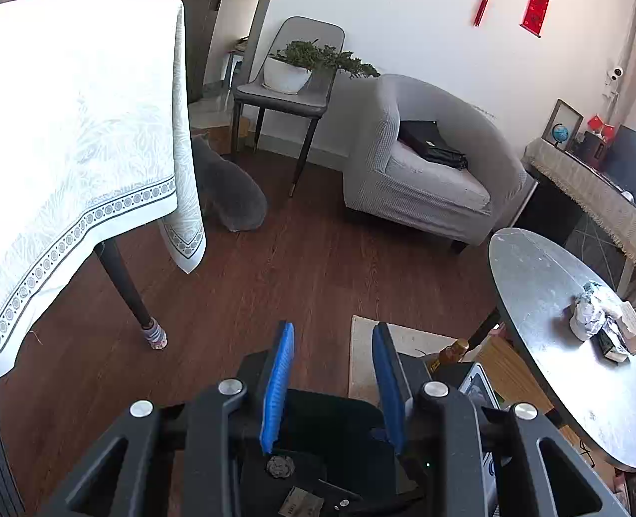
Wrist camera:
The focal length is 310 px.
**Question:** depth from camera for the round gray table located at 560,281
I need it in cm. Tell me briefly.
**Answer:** In camera coordinates, the round gray table located at 560,281 has a depth of 37.2 cm.

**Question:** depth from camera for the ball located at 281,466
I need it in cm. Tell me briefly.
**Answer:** In camera coordinates, the ball located at 281,466 has a depth of 50.6 cm.

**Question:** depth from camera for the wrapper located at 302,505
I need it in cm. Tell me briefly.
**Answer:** In camera coordinates, the wrapper located at 302,505 has a depth of 46.7 cm.

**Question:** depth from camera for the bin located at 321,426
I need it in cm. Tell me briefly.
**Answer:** In camera coordinates, the bin located at 321,426 has a depth of 47.9 cm.

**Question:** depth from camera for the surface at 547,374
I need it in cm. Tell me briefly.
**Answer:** In camera coordinates, the surface at 547,374 has a depth of 21.6 cm.

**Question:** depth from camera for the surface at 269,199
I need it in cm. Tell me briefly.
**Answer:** In camera coordinates, the surface at 269,199 has a depth of 133.1 cm.

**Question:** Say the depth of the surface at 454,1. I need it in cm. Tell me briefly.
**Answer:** The z-distance from the camera to the surface at 454,1 is 106.1 cm.

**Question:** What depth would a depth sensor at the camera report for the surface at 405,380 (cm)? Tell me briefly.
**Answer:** Measured from the camera, the surface at 405,380 is 8.5 cm away.

